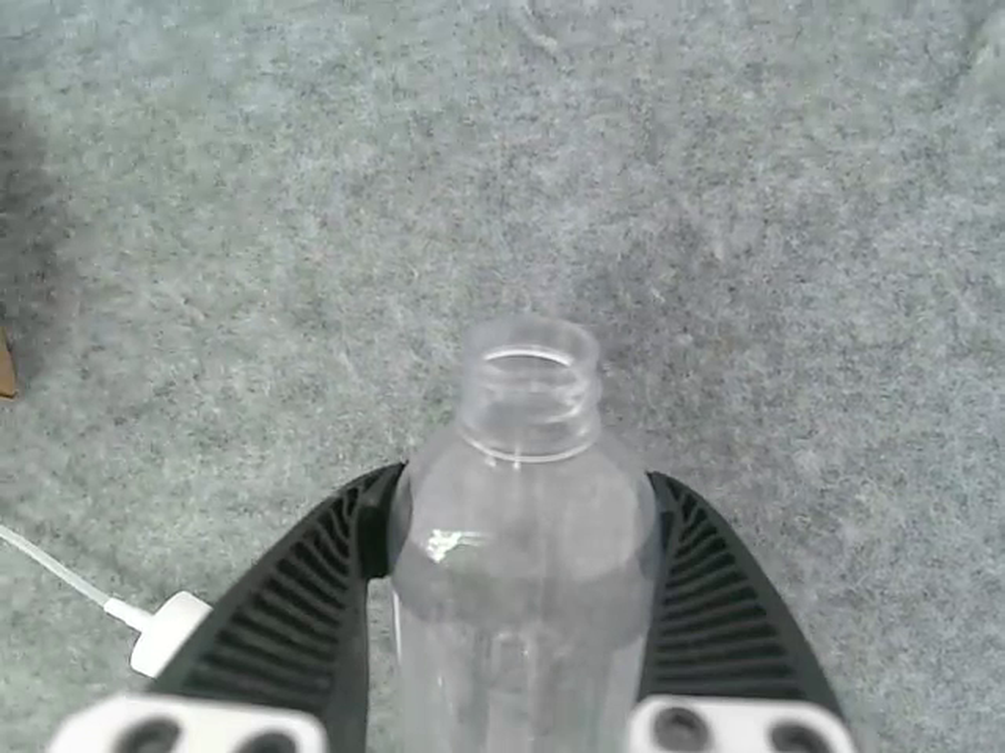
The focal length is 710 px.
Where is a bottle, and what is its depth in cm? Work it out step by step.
Location: (493, 581)
Opposite edges: (388, 534), (657, 534)
Size in the image = 657 - 388 = 269 px
Real size ~ 4.5 cm
Depth = focal length * real size / size in the image = 710 * 4.5 / 269 = 11.9 cm
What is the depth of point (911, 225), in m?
0.241
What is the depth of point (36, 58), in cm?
25.7
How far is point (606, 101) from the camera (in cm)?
25.3
